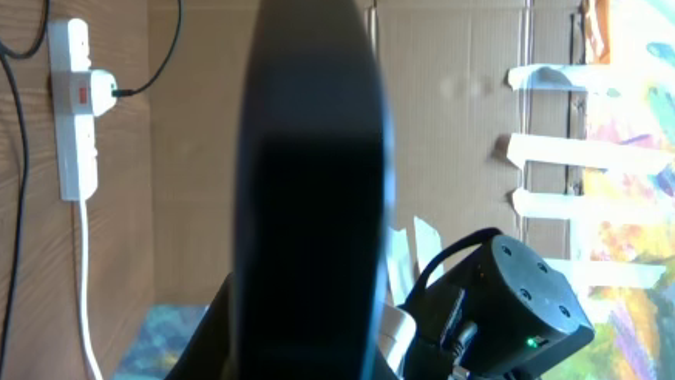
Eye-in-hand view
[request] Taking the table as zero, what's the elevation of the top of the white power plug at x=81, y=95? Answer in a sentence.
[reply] The top of the white power plug at x=81, y=95 is 5.5cm above the table.
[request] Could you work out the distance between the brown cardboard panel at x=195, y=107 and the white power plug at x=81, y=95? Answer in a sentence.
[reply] The real-world distance between the brown cardboard panel at x=195, y=107 and the white power plug at x=81, y=95 is approximately 46.5cm.
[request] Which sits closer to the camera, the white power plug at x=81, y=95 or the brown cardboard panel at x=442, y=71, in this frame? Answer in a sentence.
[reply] Of the white power plug at x=81, y=95 and the brown cardboard panel at x=442, y=71, the shallower in depth is the white power plug.
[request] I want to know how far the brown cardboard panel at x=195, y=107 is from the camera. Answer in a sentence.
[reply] From where the picture was taken, the brown cardboard panel at x=195, y=107 is about 99.8cm away.
